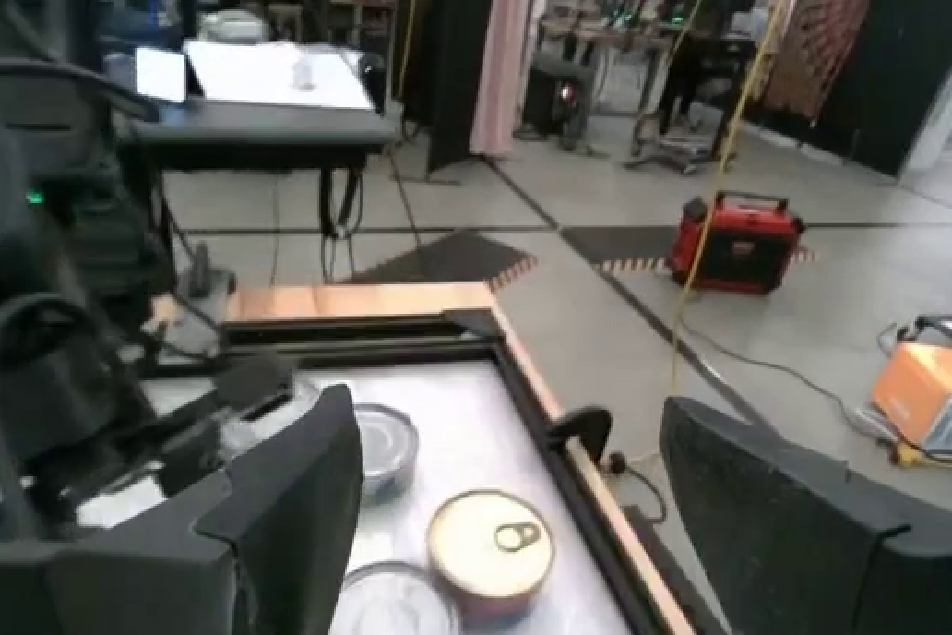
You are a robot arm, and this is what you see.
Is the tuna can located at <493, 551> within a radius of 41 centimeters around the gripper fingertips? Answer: Yes
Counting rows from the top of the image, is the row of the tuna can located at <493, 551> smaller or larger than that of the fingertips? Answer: Larger
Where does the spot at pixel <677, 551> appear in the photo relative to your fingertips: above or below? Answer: Below
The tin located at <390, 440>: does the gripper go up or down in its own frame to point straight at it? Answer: Down
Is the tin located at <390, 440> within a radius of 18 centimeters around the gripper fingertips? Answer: No
